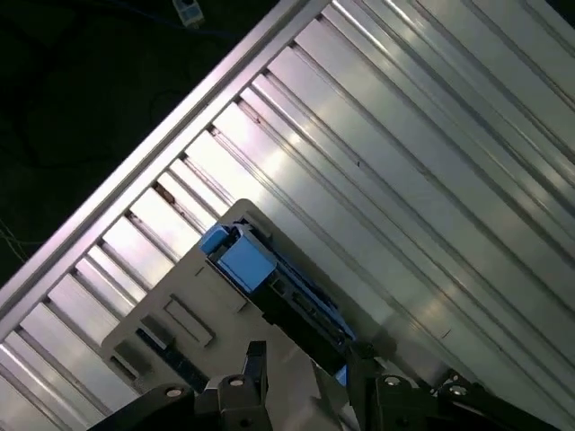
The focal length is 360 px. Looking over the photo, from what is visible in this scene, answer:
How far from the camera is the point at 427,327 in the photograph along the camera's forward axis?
0.36 metres

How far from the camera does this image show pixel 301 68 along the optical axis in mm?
362

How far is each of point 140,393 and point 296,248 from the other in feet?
0.70

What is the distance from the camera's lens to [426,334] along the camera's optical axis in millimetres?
362

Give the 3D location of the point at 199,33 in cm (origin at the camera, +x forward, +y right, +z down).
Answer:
(117.2, -28.6, -61.6)

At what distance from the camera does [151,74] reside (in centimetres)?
116.7

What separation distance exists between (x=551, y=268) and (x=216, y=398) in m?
0.39

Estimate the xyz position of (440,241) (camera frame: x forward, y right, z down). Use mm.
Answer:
(367, 160, 22)

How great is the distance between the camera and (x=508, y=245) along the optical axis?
365 mm

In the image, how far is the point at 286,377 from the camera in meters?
0.35

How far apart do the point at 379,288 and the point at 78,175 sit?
114.1cm

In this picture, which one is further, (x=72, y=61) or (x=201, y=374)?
(x=72, y=61)

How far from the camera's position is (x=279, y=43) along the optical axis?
36.0 cm

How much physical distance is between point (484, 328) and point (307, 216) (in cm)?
21.5

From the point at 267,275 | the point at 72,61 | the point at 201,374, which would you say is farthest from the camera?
the point at 72,61

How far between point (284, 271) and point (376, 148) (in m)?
0.20

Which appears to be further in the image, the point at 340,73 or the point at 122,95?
the point at 122,95

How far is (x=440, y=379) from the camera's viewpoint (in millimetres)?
361

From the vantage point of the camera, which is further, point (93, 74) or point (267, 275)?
point (93, 74)

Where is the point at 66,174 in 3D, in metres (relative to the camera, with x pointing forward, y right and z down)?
(1.168, -0.722, -0.149)

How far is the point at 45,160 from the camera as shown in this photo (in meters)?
1.17

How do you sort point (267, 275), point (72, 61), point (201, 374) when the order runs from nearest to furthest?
point (267, 275), point (201, 374), point (72, 61)

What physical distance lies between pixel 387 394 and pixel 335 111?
11.99 inches
